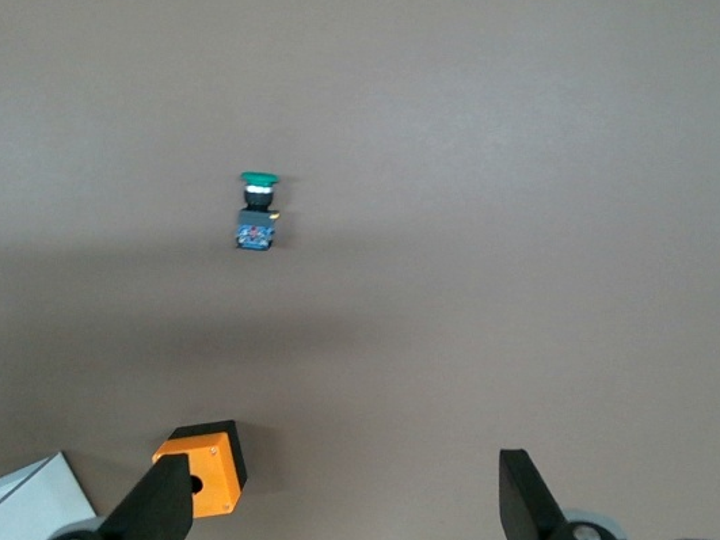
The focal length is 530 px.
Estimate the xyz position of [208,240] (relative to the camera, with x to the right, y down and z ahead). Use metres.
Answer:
(-0.165, -0.032, 0.578)

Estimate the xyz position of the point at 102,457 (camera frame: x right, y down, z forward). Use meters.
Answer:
(-0.304, 0.223, 0.629)

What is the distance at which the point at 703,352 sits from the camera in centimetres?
57.2

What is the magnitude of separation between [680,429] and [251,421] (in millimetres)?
496

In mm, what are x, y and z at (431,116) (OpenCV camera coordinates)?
(75, -160, 543)

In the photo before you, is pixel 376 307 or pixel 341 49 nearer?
pixel 341 49

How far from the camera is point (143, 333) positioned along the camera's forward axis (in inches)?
23.63

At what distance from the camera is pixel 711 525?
1.993ft

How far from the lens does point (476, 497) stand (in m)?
0.616

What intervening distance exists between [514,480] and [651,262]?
1.688ft

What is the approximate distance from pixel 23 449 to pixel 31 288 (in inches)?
7.78

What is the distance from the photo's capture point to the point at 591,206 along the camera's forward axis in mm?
551

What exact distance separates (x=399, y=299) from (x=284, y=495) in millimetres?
277

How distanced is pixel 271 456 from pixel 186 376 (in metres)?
0.136

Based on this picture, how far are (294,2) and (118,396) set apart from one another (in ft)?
1.563

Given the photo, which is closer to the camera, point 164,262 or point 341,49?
point 341,49

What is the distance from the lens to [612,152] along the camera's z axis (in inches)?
21.26

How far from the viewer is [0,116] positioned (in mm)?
566

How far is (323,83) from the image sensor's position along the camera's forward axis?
543 mm

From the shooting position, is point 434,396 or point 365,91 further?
point 434,396

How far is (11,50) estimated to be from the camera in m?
0.554
